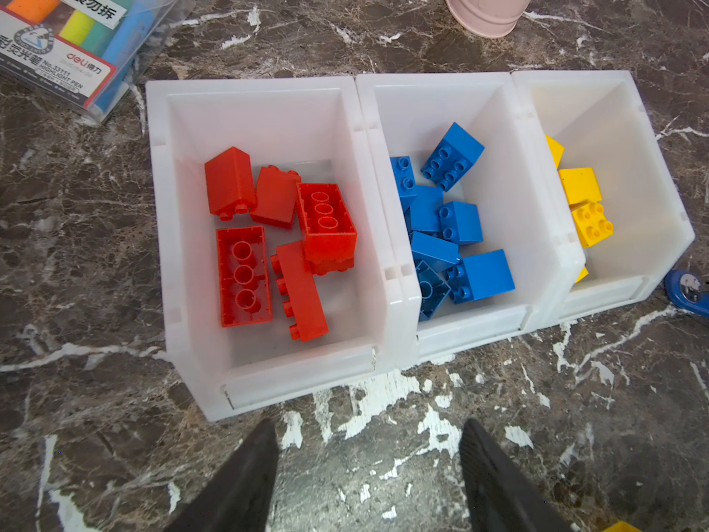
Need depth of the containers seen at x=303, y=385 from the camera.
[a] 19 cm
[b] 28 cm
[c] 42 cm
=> a
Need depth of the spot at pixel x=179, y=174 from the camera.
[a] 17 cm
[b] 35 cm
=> a
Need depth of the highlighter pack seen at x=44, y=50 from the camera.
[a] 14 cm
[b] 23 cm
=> b
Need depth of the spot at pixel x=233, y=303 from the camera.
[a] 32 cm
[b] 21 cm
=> b
